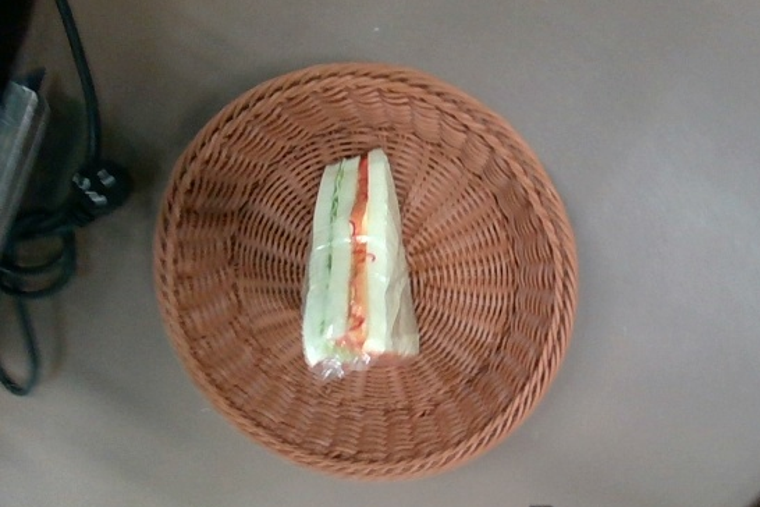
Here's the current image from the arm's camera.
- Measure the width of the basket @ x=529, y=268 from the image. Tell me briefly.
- 288 millimetres, roughly.
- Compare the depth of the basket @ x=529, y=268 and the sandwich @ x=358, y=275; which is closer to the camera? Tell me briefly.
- The sandwich, it seems.
